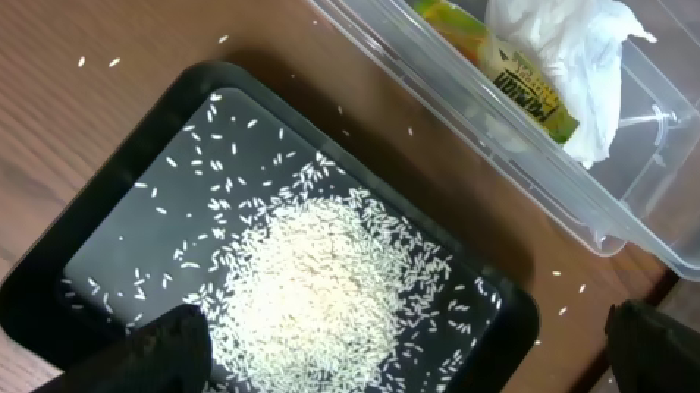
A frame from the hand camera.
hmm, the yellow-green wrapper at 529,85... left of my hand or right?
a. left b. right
b

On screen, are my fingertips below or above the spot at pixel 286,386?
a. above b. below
a

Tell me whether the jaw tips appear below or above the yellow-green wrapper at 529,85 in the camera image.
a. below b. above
a

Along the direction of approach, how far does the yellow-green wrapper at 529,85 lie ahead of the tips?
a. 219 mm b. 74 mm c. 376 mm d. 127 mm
a

